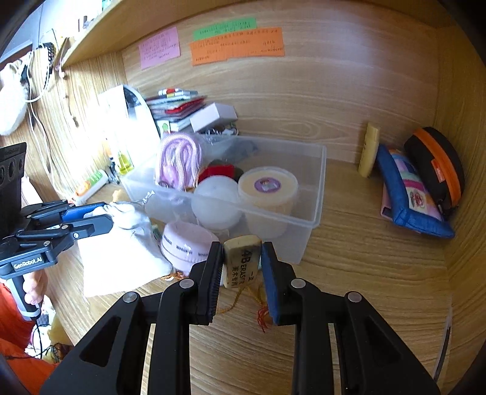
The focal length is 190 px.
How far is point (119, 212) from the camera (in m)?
0.158
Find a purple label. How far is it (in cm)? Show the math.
Position in the image: (267, 184)
Edge pixels: (254, 185), (280, 185)
Span in the image = 280 - 254 = 26 px
Actual span ≈ 2.9 cm
Distance = focal length * actual span / span in the image = 190 * 2.9 / 26 = 21.2 cm
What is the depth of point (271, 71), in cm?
30.0
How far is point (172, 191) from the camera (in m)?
0.198
